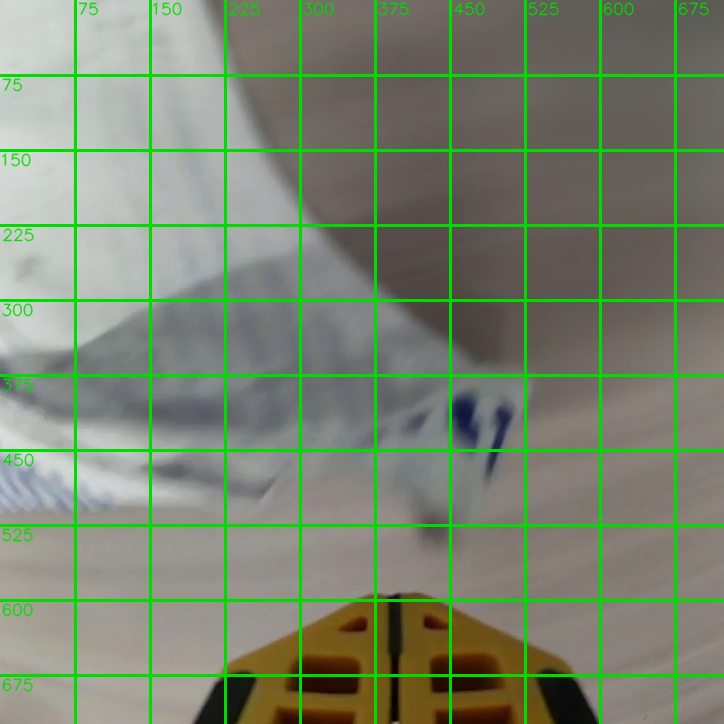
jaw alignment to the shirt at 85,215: left: 8 cm, up: 7 cm
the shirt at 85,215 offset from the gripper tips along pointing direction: 5 cm
